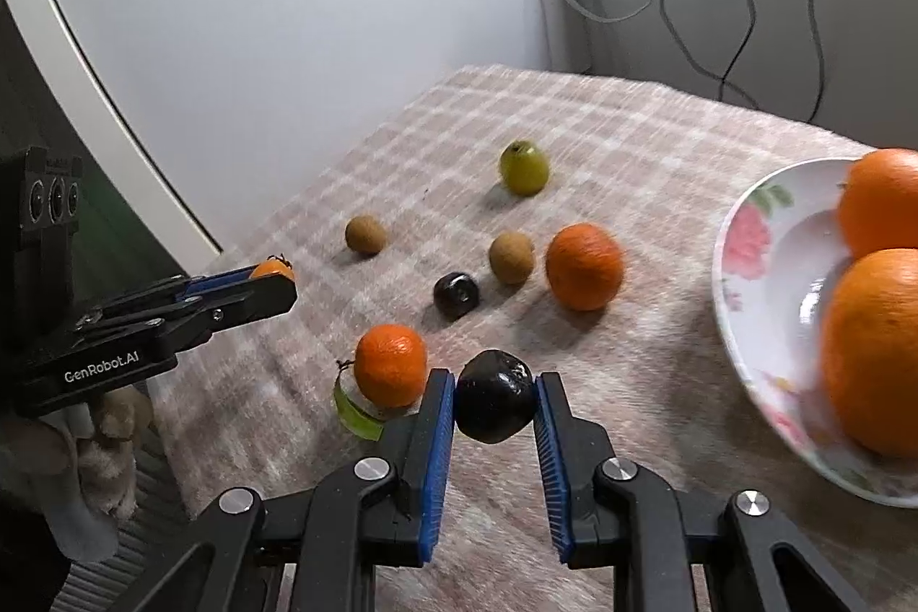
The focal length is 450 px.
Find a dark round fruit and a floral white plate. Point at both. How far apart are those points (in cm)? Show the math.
Dark round fruit: at (495, 400), depth ≈ 11.3 cm
Floral white plate: at (780, 250), depth ≈ 17.6 cm
Gap in the image plane ≈ 14.1 cm
Depth gap = 17.6 - 11.3 = 6.3 cm
Total distance = √(gap in the image plane² + depth gap²) = √(14.1² + 6.3²) = 15.4 cm
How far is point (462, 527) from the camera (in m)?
0.154
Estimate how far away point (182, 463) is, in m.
0.214
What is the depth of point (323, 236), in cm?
32.5
